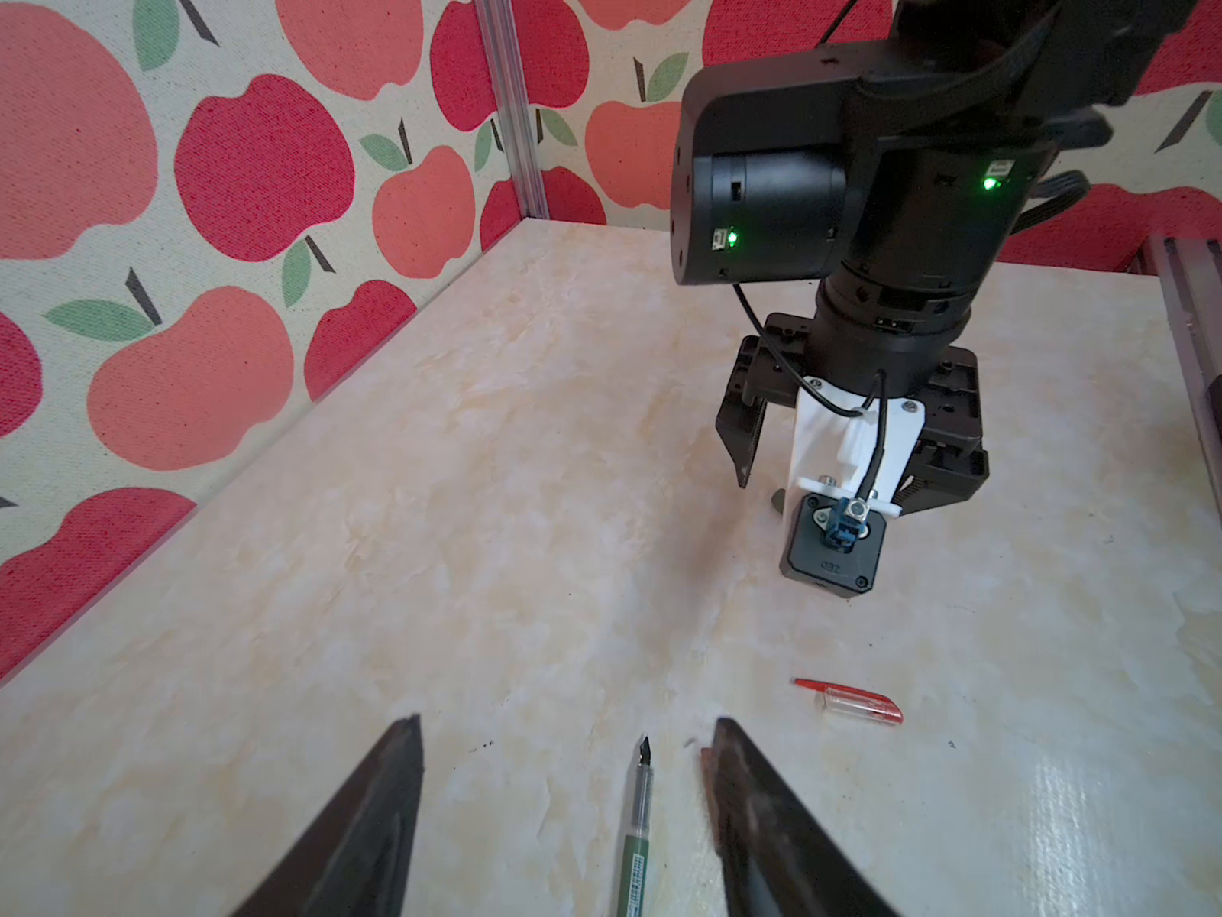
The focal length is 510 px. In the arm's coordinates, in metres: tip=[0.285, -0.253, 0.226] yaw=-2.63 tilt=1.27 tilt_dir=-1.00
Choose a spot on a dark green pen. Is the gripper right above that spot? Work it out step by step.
Dark green pen: at (638, 827)
Where the gripper would land: (654, 907)
Offset right in the image ≈ -0.004 m
Offset up in the image ≈ 0.029 m
Image right, in the arm's axes = (cos(yaw), sin(yaw)) = (cos(-2.63), sin(-2.63)) = (-0.872, -0.490)
Image up, in the arm's axes = (-sin(yaw), cos(yaw)) = (0.490, -0.872)
Move = offset right × image right + offset up × image up = -0.004 × (-0.872, -0.490) + 0.029 × (0.490, -0.872) = (0.018, -0.023) m
New position = tip + move = (0.285, -0.253) + (0.018, -0.023) = (0.303, -0.276) m
Distance to move = √(0.018² + (-0.023)²) = 0.029 m
Lined up (within 0.02 m)? 0.029 ≥ 0.02, so no
